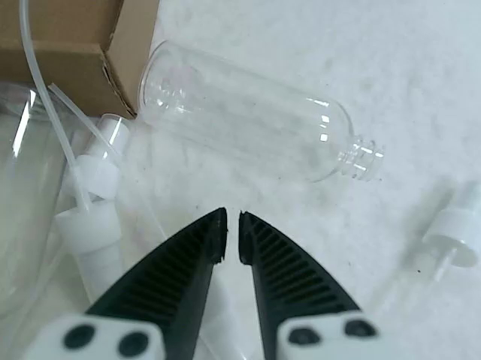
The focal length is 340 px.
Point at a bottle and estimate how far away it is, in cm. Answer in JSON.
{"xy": [293, 134], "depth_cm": 18.5}
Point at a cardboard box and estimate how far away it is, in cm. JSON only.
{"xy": [92, 44], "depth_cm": 14.4}
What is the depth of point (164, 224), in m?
0.166
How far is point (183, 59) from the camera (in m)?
0.196
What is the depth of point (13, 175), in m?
0.165
